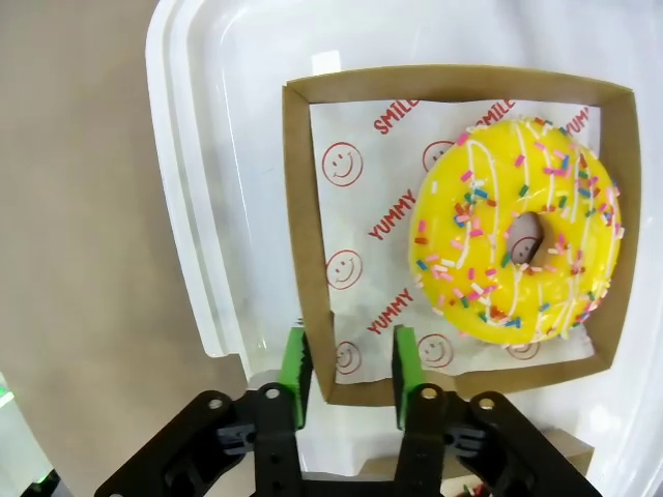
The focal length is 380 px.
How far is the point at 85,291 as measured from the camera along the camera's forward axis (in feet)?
0.63

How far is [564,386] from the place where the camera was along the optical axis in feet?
0.58

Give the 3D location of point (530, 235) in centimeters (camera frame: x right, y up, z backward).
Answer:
(8.9, 1.0, -15.2)

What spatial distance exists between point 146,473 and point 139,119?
16.0 cm

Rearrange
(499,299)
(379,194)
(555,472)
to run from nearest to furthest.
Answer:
(555,472) → (499,299) → (379,194)

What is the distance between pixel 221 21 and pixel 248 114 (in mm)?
45

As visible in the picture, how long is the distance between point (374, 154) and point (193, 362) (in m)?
0.15

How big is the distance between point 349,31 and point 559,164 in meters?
0.10

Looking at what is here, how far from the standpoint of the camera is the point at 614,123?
4.82 inches

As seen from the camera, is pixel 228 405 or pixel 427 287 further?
pixel 427 287

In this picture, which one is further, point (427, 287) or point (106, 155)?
point (106, 155)

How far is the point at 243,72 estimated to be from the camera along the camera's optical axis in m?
0.14

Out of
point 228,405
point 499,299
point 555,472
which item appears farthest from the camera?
point 499,299

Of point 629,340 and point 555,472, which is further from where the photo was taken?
point 629,340

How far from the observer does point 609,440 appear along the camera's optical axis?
0.607 feet

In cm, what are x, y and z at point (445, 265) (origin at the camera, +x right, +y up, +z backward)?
(4.1, -0.3, -13.1)

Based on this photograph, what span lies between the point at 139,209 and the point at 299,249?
95 mm

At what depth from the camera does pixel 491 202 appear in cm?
12.2

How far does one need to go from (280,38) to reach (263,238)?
0.290 feet

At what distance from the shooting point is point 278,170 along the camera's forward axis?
0.512ft

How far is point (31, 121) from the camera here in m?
0.17

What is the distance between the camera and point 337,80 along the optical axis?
4.86 inches

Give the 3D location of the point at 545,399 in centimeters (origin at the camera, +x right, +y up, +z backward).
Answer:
(12.1, -8.0, -17.8)
